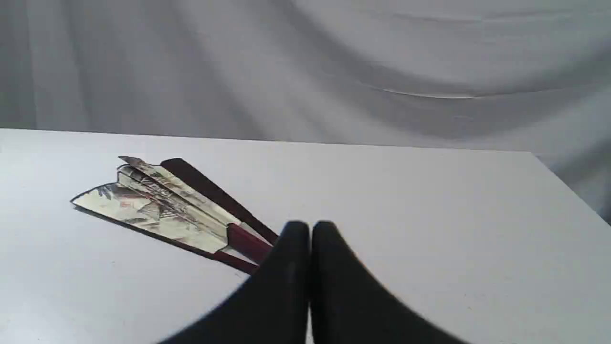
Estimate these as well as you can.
- distance between the fan at (162, 208) and the surface at (485, 214): 38.2 cm
- camera-to-fan at (162, 208) distance: 49.7 cm
- range the surface at (14, 191) to the surface at (314, 64): 109.2 cm
- the surface at (419, 60) z distance from camera: 149.8 cm
